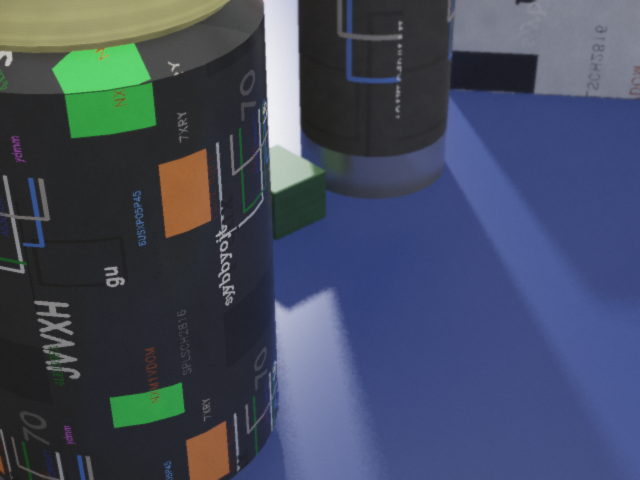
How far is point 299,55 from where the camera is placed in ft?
1.113

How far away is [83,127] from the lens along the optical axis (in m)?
0.180

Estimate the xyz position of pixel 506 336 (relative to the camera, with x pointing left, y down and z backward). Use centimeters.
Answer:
(-4.9, 2.5, -28.8)

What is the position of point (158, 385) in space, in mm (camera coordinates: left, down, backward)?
(31, 28, -214)

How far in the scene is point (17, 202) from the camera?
189 millimetres

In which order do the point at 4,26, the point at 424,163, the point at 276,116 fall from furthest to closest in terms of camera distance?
the point at 276,116, the point at 424,163, the point at 4,26

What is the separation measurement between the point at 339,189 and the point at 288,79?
3.36 inches

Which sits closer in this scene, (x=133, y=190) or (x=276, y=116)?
(x=133, y=190)

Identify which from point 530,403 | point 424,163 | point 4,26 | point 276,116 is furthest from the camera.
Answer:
point 276,116

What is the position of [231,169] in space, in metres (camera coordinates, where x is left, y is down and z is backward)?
(0.016, -0.013, -0.201)

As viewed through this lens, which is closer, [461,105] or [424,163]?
[424,163]

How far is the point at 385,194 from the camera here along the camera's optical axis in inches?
13.58

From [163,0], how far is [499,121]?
0.749ft

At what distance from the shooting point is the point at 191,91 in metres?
0.186

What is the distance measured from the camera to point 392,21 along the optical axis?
313mm

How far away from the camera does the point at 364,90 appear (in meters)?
0.325

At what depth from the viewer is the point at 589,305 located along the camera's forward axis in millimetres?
299

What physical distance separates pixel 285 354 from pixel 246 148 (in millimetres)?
92

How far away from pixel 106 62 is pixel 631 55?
26.0 cm

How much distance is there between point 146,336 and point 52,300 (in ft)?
0.061

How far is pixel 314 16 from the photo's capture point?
32.1 cm

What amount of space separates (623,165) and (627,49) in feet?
0.172
